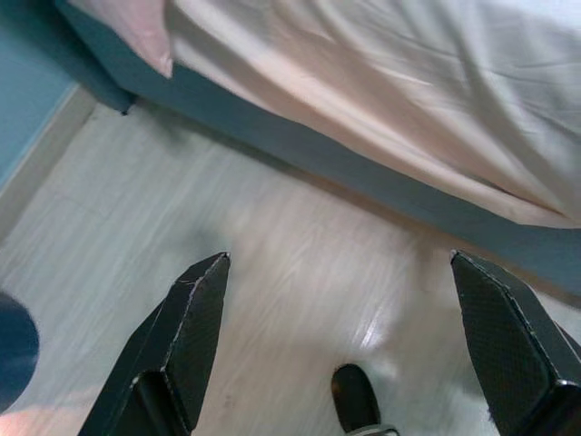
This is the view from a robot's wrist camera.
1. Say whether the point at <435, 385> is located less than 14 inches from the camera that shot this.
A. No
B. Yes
A. No
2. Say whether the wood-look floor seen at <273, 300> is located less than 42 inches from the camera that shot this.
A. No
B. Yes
B. Yes
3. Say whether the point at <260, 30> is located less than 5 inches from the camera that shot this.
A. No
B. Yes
A. No
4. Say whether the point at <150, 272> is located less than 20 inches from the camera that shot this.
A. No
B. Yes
A. No
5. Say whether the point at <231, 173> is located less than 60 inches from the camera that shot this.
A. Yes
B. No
A. Yes
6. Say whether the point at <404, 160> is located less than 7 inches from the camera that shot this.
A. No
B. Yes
A. No
